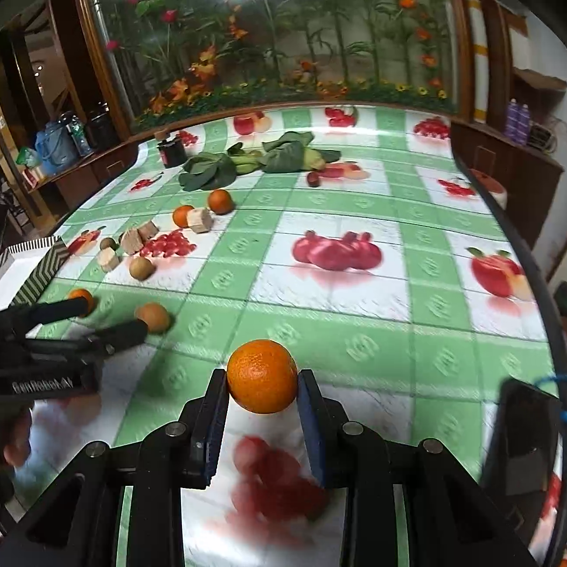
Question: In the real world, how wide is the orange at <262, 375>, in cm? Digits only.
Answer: 3.1

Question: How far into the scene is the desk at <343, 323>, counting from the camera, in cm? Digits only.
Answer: 19.7

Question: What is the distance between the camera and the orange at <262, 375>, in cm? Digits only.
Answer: 11.0

